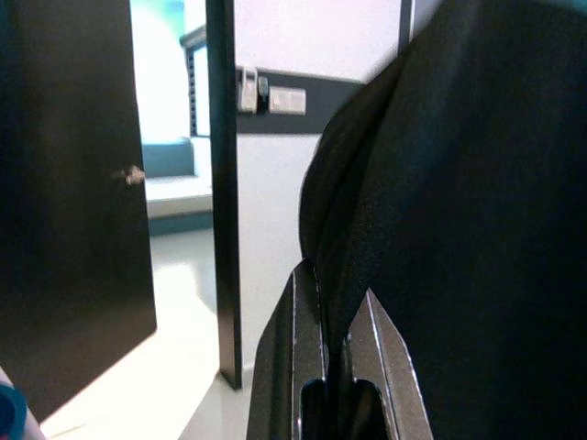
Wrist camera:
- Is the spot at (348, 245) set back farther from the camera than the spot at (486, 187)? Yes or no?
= no
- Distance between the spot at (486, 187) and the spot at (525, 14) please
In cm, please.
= 5.2
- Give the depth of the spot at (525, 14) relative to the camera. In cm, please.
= 10.9
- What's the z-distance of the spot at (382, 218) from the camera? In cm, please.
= 7.8
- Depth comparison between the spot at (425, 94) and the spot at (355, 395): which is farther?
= spot at (425, 94)
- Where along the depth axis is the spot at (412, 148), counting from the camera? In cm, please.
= 8.4
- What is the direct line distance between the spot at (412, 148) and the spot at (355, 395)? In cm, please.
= 5.3
